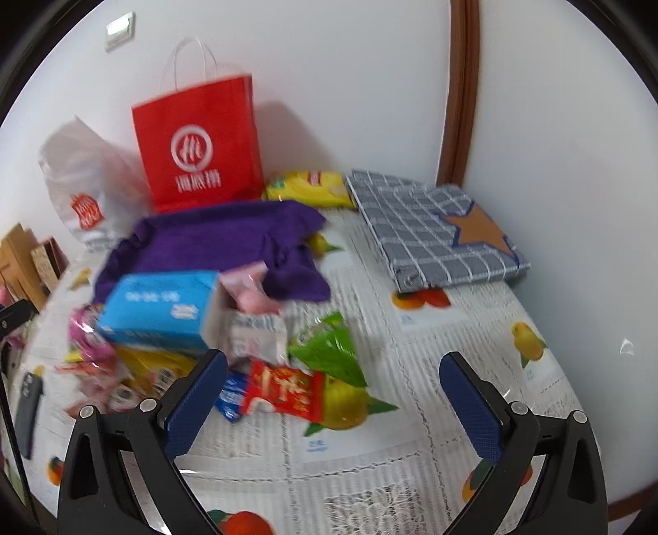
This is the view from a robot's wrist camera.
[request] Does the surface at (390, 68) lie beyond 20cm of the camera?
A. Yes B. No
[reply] A
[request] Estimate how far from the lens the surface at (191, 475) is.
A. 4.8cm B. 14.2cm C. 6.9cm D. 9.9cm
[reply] B
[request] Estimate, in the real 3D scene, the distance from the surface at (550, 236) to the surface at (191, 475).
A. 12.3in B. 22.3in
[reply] B
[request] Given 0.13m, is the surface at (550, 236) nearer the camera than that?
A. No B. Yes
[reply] A
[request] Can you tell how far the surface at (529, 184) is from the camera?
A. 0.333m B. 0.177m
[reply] A
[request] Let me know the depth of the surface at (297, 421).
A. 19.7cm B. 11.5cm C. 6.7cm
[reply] A
